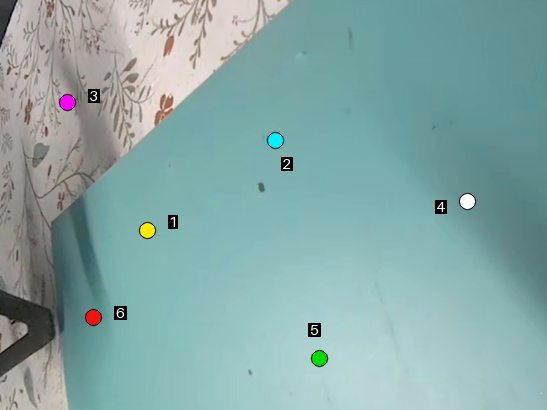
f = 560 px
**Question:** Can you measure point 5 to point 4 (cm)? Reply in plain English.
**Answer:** The segment joining point 5 and point 4 has a length of 5.7 cm.

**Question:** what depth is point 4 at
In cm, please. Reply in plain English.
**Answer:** The camera sees point 4 at a depth of 13.0 cm.

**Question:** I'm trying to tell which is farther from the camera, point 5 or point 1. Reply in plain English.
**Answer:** Comparing point 1 and point 5, the more distant object is point 1.

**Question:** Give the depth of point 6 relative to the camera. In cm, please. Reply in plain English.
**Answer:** In camera coordinates, point 6 has a depth of 26.8 cm.

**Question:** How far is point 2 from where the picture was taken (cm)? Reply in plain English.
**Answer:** The range from the camera to point 2 is 17.9 cm.

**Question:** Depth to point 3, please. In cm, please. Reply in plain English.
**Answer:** The image puts point 3 at a depth of 35.8 cm.

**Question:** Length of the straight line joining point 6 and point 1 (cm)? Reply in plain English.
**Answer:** In the real scene, point 6 and point 1 are separated by 6.2 cm, point to point.

